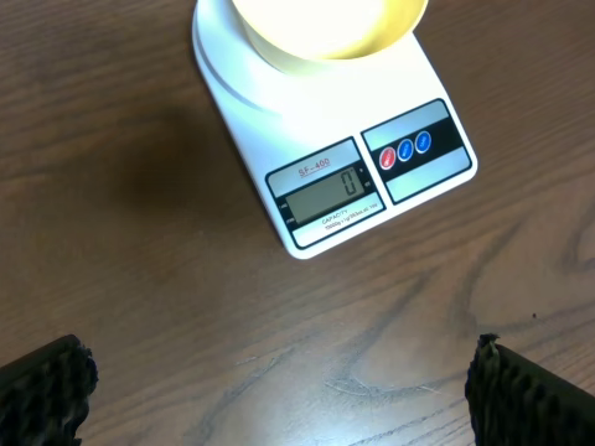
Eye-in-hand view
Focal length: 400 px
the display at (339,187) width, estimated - 2cm
